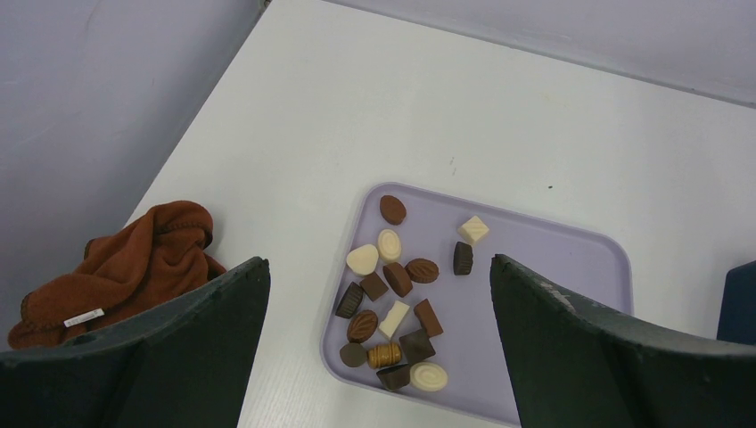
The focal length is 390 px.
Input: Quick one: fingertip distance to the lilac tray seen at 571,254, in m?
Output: 0.358
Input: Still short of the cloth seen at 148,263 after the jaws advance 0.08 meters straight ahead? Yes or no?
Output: Yes.
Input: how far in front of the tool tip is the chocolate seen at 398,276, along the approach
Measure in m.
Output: 0.118
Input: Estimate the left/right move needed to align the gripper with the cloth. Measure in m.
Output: left: 0.202
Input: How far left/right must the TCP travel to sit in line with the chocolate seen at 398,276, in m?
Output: right: 0.017
